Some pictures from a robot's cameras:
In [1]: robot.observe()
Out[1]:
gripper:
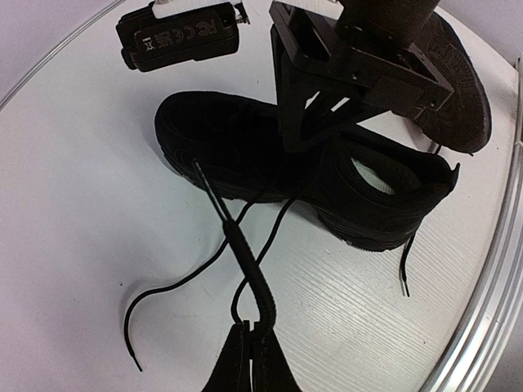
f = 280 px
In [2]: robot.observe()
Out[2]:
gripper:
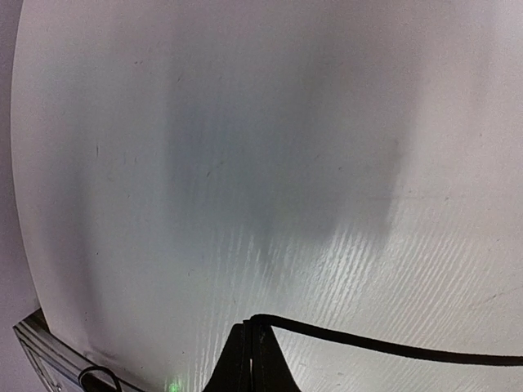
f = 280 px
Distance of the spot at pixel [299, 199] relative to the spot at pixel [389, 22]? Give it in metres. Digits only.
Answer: 0.086
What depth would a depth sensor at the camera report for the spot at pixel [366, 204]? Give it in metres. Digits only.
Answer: 0.115
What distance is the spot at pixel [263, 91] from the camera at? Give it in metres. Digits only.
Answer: 0.112
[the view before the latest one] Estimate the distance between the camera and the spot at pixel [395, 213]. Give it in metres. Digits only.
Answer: 0.197
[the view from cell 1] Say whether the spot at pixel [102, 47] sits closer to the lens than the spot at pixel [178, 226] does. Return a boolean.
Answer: False
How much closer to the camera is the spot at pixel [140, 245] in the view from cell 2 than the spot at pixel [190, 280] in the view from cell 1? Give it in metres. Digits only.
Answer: 0.100
